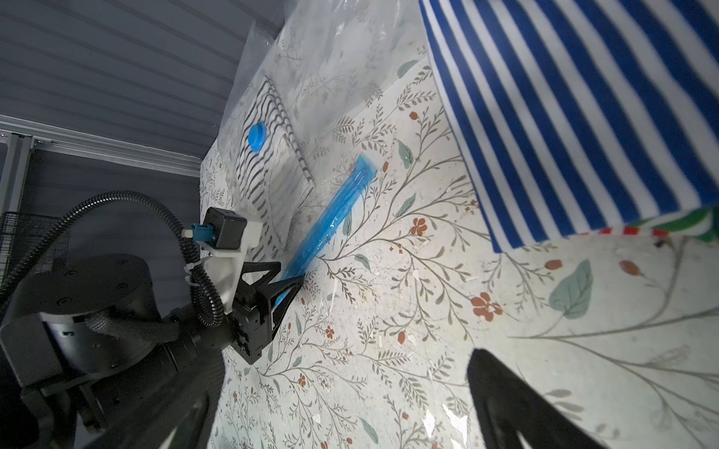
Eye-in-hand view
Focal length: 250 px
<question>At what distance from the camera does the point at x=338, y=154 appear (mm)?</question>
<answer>Approximately 309 millimeters.</answer>
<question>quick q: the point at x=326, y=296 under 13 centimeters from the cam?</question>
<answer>no</answer>
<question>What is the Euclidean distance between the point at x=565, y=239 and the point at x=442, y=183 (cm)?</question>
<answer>My estimate is 8.8 centimeters.</answer>
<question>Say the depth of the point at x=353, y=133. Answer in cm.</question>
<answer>The point at x=353, y=133 sits about 29.3 centimeters away.</answer>
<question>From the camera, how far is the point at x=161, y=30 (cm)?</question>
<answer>Around 45.7 centimeters.</answer>
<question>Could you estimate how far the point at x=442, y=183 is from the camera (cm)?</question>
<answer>Roughly 20.9 centimeters.</answer>
